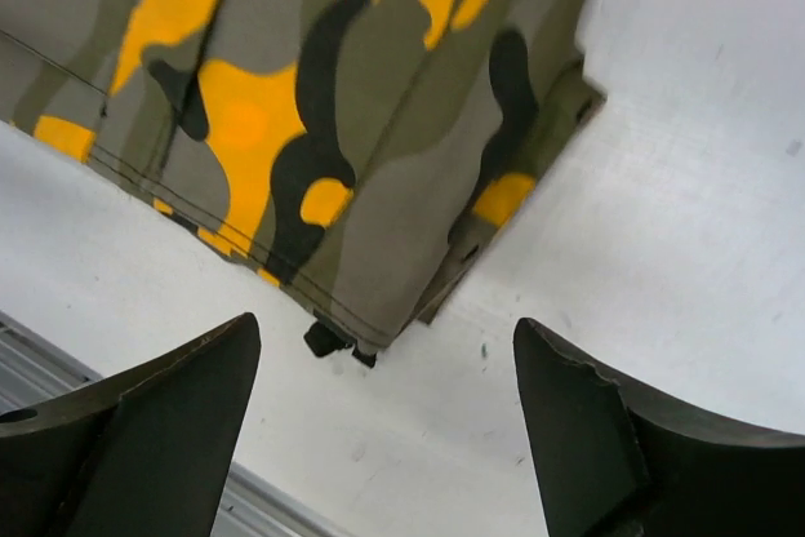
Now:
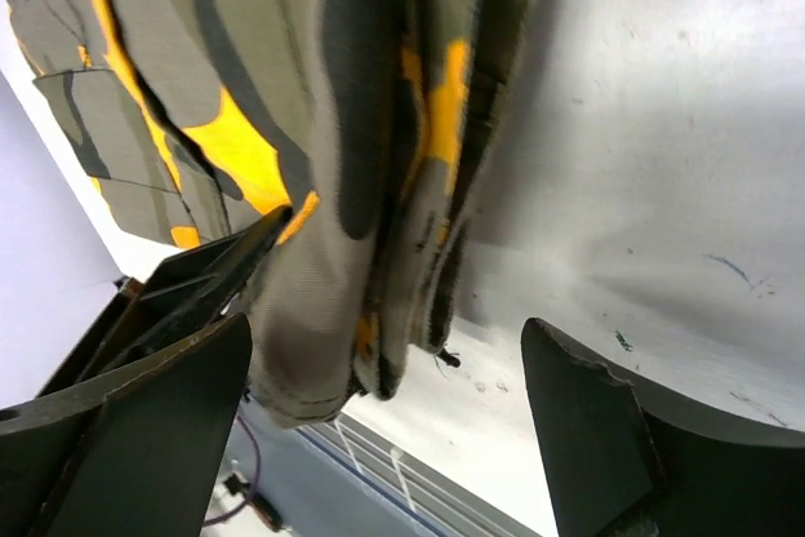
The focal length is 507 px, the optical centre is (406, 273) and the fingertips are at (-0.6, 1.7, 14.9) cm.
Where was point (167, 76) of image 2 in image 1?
[248, 23]
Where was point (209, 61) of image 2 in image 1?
[301, 43]
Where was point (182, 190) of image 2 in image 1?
[116, 95]
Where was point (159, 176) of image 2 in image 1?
[93, 67]
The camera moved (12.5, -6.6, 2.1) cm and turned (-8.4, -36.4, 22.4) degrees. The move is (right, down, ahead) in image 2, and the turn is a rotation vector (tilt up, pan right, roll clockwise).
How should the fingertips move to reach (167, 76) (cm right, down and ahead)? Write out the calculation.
In image 1: (248, 23)
Lens distortion: small
Without the rotation = (248, 23) rotated by (8.4, 36.4, -22.4) degrees = (470, -41)
Parallax in x = 470 - 167 = 303 px
Pixels from centre = 470 - 406 = 64 px
Depth = (focal length * move right - pixels from centre * move ahead) / parallax = (507 * 12.5 - 64 * 2.1) / 303 = (6337.5 - 134.4) / 303 = 6203.1 / 303 = 20.5 cm
Right of the camera ≈ -9.8 cm
Down from the camera ≈ -8.1 cm
From the fingertips = (right, down, depth) - fingertips = (-9.8, -8.1, 20.5) - (-0.6, 1.7, 14.9) = (-9.2, -9.8, 5.6) cm
If I closed now, would that point be between the fingertips? no
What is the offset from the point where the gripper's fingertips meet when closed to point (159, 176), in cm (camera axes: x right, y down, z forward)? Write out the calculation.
In image 1: (93, 67)
Lens distortion: small
Without the rotation = (93, 67) rotated by (8.4, 36.4, -22.4) degrees = (377, 85)
Parallax in x = 377 - 159 = 218 px
Pixels from centre = 377 - 406 = -29 px
Depth = (focal length * move right - pixels from centre * move ahead) / parallax = (507 * 12.5 - (-29) * 2.1) / 218 = (6337.5 - (-60.9)) / 218 = 6398.4 / 218 = 29.4 cm
Right of the camera ≈ -14.5 cm
Down from the camera ≈ -5.7 cm
From the fingertips = (right, down, depth) - fingertips = (-14.5, -5.7, 29.4) - (-0.6, 1.7, 14.9) = (-13.9, -7.4, 14.5) cm
If I closed now, would that point be between the fingertips? no
